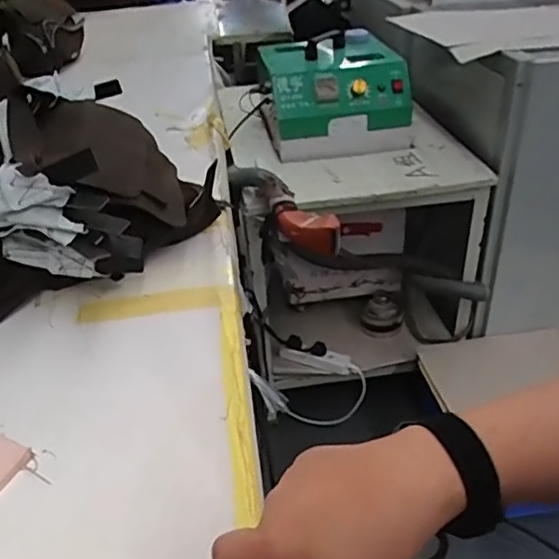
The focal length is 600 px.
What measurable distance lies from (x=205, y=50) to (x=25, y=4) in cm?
45.1

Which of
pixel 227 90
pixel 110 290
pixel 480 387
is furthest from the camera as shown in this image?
pixel 227 90

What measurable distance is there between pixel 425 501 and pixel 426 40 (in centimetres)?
118.3

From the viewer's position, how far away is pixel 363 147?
130.6 centimetres

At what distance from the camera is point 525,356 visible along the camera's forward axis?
55.30 inches

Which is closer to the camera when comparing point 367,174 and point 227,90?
point 367,174

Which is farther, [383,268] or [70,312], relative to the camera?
[383,268]

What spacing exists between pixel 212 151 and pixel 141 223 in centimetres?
33.9

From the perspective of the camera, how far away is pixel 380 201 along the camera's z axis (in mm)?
1189

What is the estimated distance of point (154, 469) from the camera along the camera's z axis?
484 mm

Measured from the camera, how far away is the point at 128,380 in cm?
57.0

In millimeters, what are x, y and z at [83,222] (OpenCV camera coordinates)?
(-202, -59, 614)

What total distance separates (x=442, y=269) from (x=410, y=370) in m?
0.252

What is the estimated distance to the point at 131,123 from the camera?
807 millimetres

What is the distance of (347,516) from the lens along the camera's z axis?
0.316 metres

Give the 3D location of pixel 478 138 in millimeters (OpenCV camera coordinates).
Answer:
(428, -303, 1286)

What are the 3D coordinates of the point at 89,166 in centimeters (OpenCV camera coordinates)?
(-19.4, -11.5, 61.2)

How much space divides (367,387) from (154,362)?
913 mm

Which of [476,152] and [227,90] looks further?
[227,90]

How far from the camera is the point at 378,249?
1505 mm

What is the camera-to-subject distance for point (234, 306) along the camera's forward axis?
0.656 m

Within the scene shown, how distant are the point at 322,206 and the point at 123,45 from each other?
2.819 ft

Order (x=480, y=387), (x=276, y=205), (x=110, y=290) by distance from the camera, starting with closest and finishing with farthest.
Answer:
(x=110, y=290)
(x=276, y=205)
(x=480, y=387)
